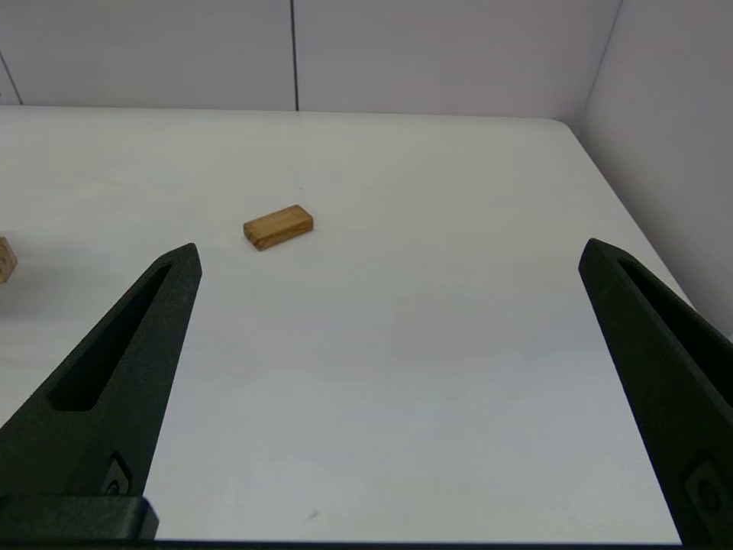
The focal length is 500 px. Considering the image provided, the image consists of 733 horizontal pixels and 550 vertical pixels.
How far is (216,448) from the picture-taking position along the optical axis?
324 millimetres

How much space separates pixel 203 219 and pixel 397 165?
0.25 meters

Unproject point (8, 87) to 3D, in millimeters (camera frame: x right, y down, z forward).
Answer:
(-520, -278, 638)

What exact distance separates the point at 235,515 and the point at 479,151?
1.764 feet

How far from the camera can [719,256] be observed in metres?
0.49

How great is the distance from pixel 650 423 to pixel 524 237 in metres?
0.45

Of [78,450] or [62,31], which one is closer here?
[78,450]

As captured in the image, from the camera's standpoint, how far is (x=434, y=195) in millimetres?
580

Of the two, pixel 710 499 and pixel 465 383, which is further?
pixel 465 383

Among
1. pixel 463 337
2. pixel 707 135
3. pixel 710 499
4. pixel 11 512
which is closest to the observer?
pixel 11 512

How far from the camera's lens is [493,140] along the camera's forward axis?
0.69m

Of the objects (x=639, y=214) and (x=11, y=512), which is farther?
(x=639, y=214)

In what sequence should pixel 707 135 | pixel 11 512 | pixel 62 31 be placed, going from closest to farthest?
pixel 11 512, pixel 707 135, pixel 62 31

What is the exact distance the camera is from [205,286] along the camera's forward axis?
1.434 feet

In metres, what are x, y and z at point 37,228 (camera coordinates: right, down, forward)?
(-0.347, -0.050, 0.471)

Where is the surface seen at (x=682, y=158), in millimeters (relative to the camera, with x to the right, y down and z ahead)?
(330, -121, 541)

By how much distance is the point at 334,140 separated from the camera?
65.6cm

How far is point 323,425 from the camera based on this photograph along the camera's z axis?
1.141 ft

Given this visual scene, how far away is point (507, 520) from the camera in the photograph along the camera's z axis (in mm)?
313

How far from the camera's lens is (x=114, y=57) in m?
0.63

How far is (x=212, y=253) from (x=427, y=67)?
404 mm

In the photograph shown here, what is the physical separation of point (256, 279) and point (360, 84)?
1.200 ft

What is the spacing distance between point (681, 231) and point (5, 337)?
0.66m
